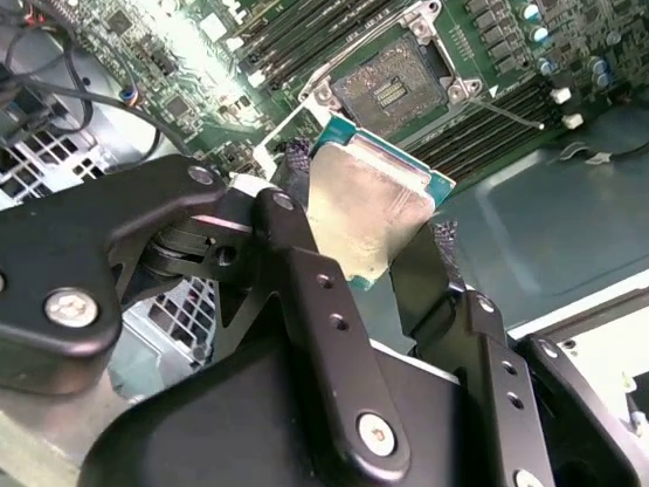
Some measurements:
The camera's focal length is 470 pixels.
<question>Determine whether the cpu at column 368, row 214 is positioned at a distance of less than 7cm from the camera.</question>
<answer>No</answer>
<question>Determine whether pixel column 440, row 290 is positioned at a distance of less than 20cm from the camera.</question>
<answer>Yes</answer>
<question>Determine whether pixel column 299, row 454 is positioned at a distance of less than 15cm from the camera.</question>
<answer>Yes</answer>
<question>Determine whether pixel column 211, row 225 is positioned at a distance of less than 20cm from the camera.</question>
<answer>Yes</answer>
